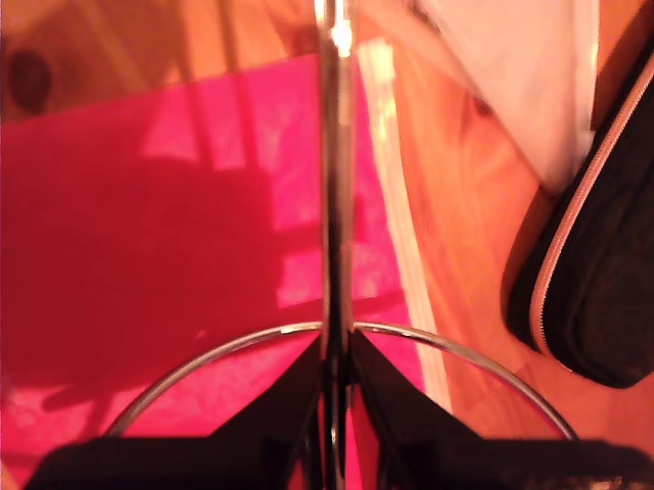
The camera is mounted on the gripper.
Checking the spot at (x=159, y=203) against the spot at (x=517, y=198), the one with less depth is the spot at (x=159, y=203).
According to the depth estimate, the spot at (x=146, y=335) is 16.2 centimetres from the camera.
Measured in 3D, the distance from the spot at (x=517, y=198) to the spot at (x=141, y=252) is 17.4 centimetres.
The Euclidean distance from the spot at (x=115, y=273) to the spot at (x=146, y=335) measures 2.5 centimetres.
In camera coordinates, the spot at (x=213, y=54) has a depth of 15.3 centimetres.
